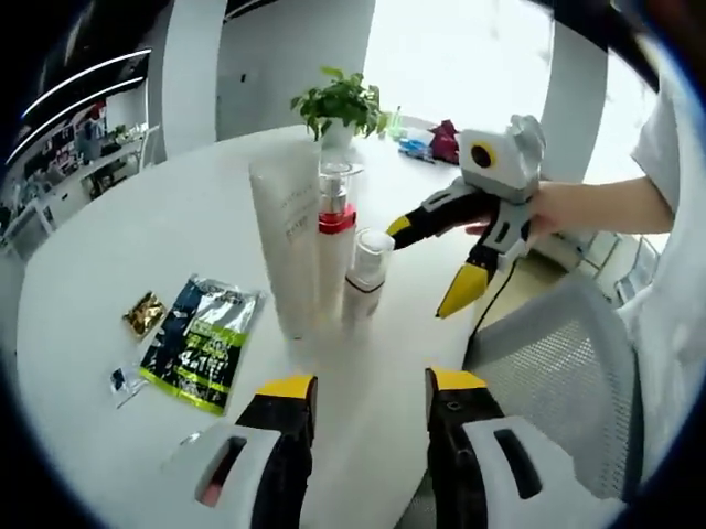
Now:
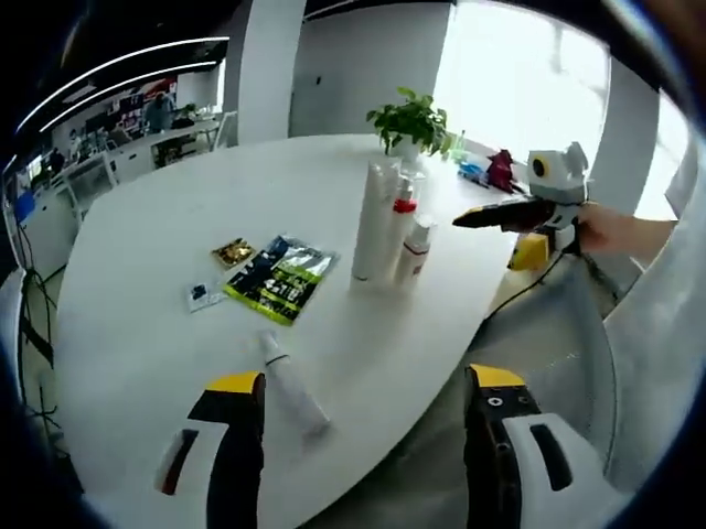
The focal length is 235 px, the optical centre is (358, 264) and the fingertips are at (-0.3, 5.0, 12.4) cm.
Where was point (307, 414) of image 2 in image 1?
out of view
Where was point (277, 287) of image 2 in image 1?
[195, 361]
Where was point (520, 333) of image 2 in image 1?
[511, 348]
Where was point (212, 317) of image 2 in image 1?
[136, 415]
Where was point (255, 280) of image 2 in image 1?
[169, 354]
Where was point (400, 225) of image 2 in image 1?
[338, 248]
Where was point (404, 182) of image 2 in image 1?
[331, 184]
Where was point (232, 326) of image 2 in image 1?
[158, 425]
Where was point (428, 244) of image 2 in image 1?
[382, 275]
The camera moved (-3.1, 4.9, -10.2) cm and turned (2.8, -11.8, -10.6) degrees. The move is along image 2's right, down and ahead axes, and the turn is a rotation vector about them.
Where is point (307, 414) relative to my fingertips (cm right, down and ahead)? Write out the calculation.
Same point in image 1: out of view, so can't triangulate
Estimated depth ≈ 17.6 cm
Right of the camera ≈ -4.6 cm
Down from the camera ≈ 13.6 cm
Offset = (right, down, depth) − fingertips = (-4.6, 13.6, 17.6) − (-0.3, 5.0, 12.4) = (-4.3, 8.6, 5.2) cm
Between the fingers? no
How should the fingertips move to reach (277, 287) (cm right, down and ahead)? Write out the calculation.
Same point in image 1: (195, 361)
Lens distortion: too large to triangulate
Estimated depth ≈ 31.5 cm
Right of the camera ≈ -11.3 cm
Down from the camera ≈ 3.2 cm
Offset = (right, down, depth) − fingertips = (-11.3, 3.2, 31.5) − (-0.3, 5.0, 12.4) = (-11.0, -1.8, 19.1) cm
Between the fingers? no
